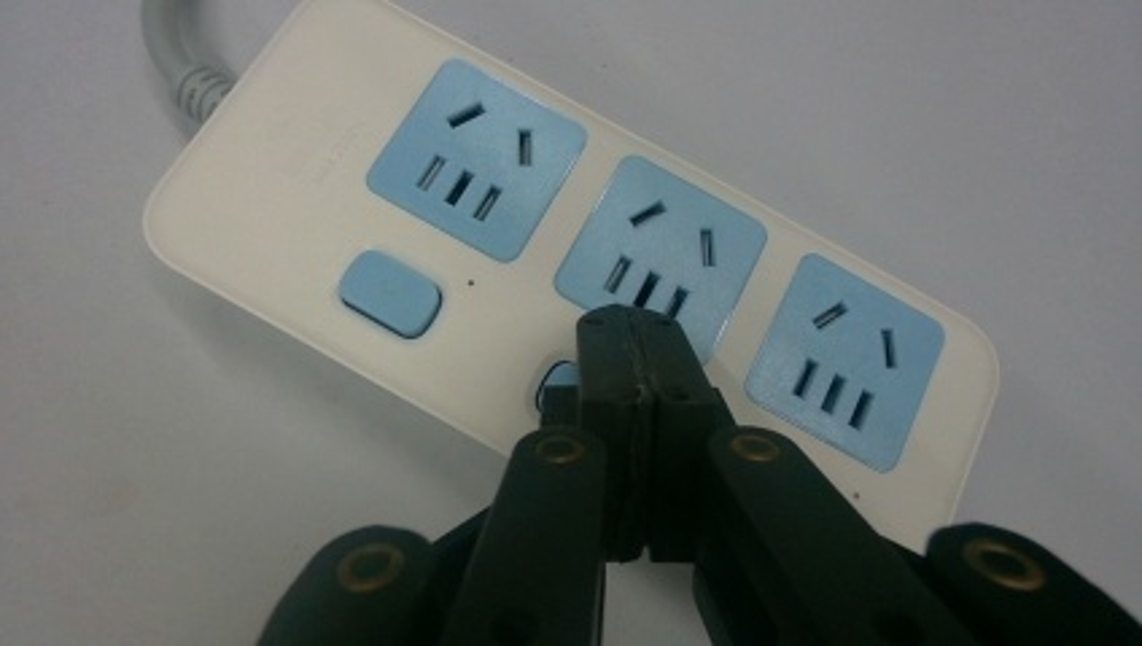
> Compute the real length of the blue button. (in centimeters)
approx. 1.9 cm
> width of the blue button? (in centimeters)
approx. 1.2 cm
